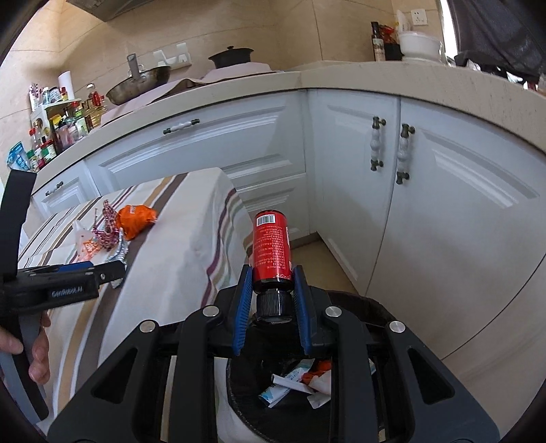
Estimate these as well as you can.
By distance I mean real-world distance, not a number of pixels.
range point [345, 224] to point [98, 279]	67.3 cm
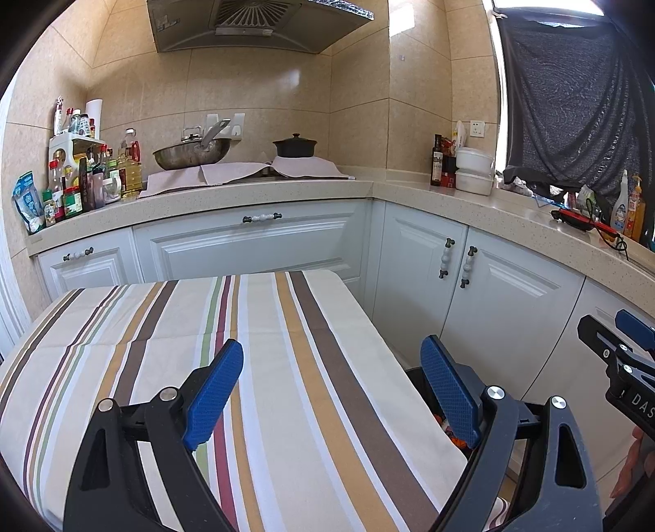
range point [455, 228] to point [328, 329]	46.7 cm
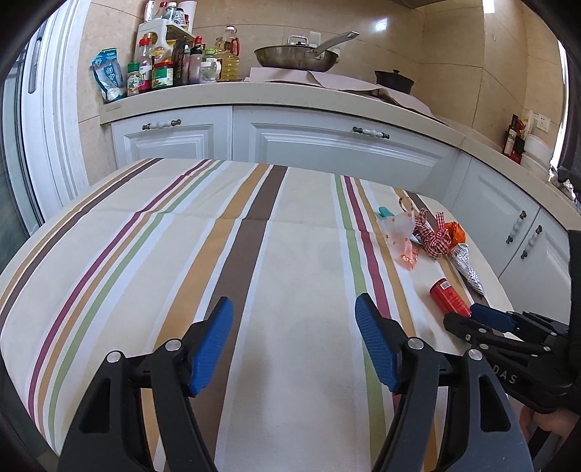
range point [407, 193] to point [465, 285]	26.6 cm
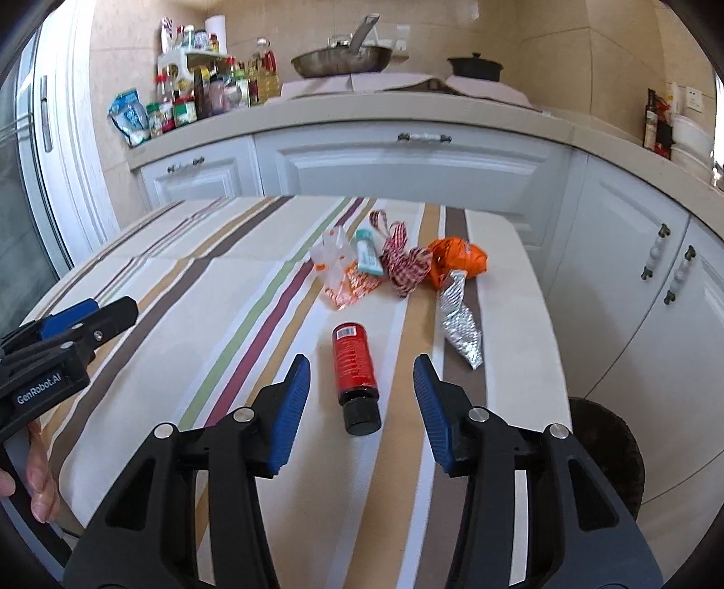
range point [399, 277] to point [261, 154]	54.5 cm
